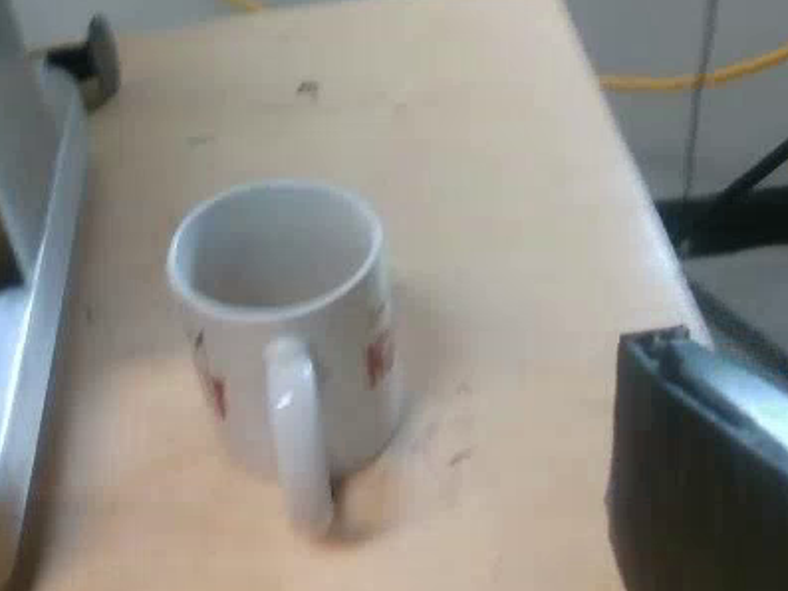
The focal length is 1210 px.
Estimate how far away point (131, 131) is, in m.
0.703
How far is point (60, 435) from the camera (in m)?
0.522
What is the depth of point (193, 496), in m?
0.484
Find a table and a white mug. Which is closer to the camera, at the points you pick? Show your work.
Table: at (445, 114), depth: about 66.7 cm
White mug: at (290, 332), depth: about 42.7 cm
Compare the depths: 42.7 < 66.7
Closer: white mug
